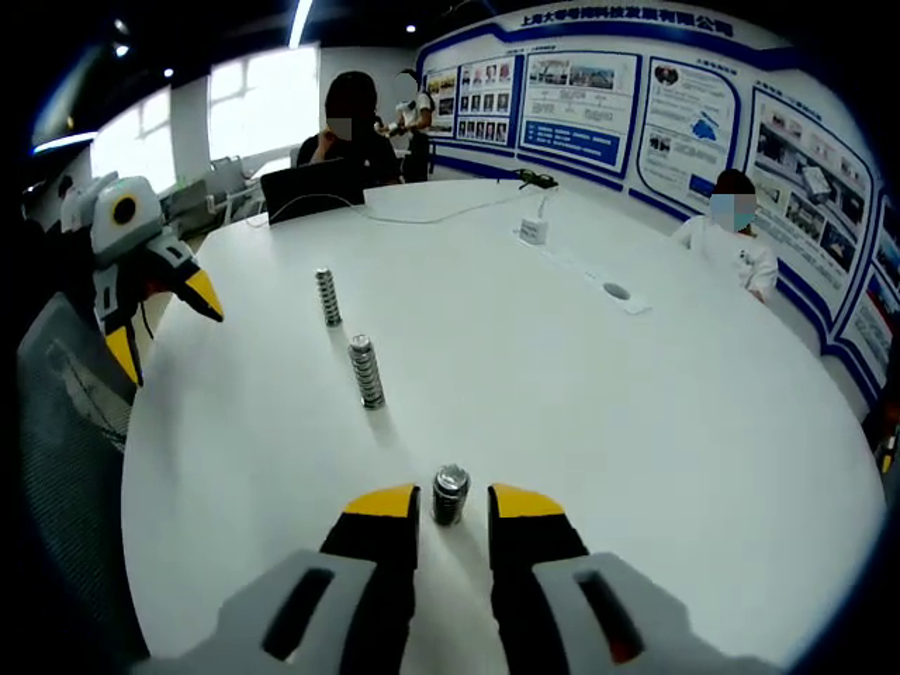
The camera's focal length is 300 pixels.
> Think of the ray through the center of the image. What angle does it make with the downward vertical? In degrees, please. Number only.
50
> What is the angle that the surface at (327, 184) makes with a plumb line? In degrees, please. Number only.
12
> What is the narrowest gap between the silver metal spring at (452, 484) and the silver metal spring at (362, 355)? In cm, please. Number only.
8.2
